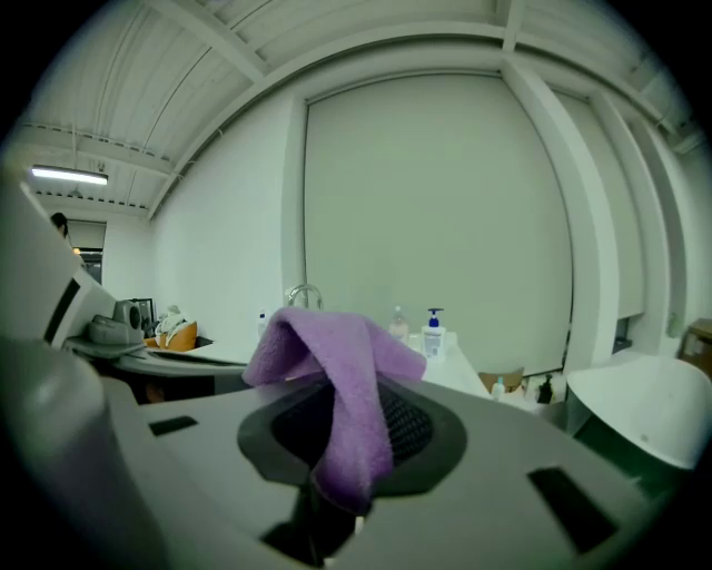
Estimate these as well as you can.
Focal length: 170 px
The purple cloth seen at column 339, row 380 lies at roughly 8cm from the camera.
The distance between the lens and the surface at column 276, row 255 is 78cm.
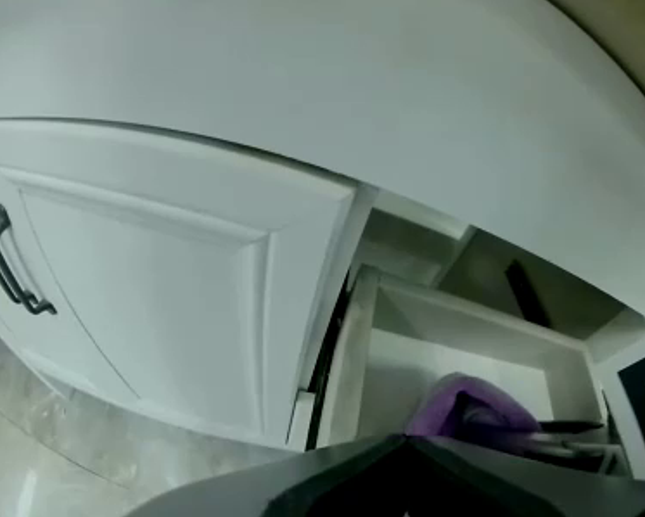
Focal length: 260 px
The surface at column 246, row 395 lies at roughly 26cm from the camera.
The distance between the lens and the surface at column 388, row 382 is 18cm.
